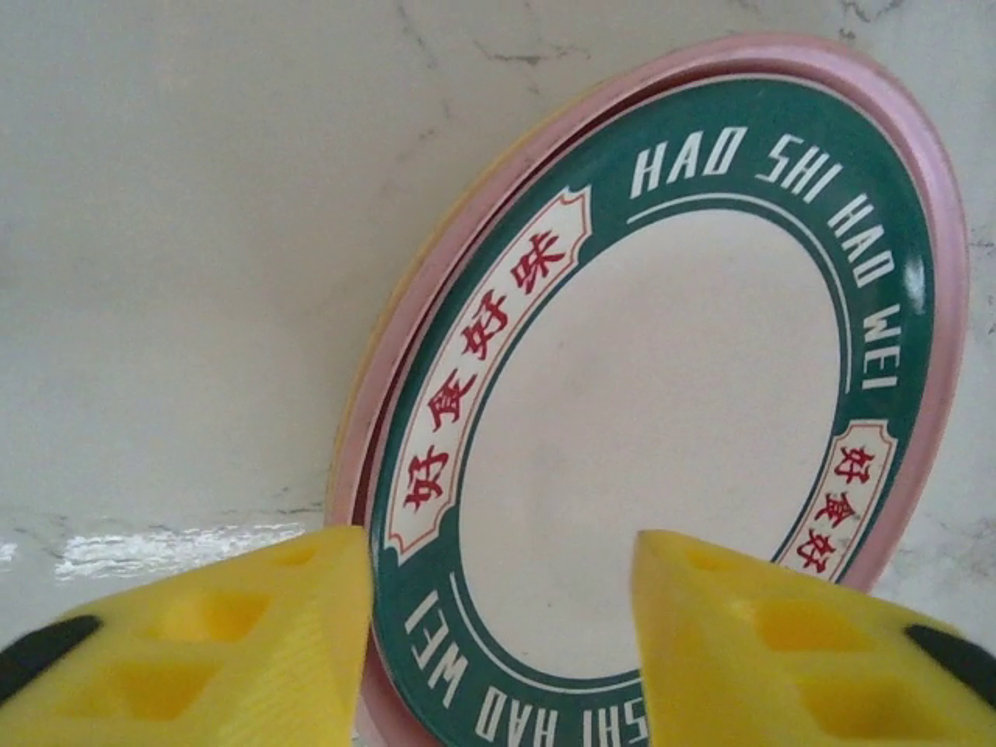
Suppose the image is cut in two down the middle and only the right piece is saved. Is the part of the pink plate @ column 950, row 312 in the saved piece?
yes
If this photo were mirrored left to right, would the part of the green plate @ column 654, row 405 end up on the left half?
yes
